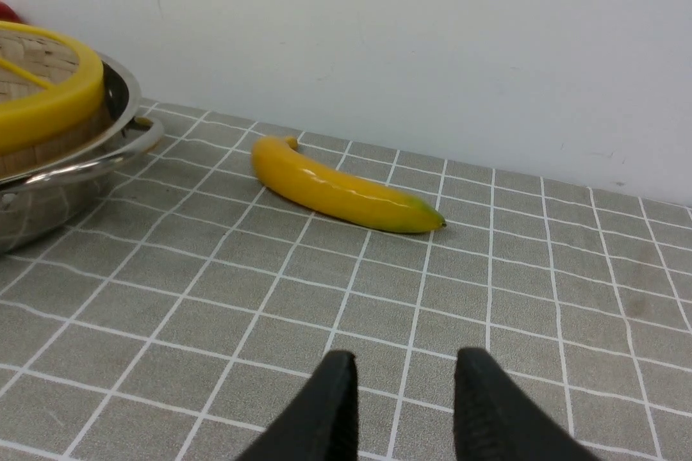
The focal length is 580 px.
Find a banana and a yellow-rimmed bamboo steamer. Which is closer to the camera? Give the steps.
Banana: pixel (334, 193), depth ~ 46.3 cm
Yellow-rimmed bamboo steamer: pixel (52, 93), depth ~ 37.1 cm
Compare the depths: 37.1 < 46.3
Closer to the camera: yellow-rimmed bamboo steamer
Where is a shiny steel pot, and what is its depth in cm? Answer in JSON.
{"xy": [21, 205], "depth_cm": 35.2}
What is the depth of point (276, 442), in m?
0.081
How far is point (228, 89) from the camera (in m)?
0.606
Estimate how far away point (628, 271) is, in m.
0.474
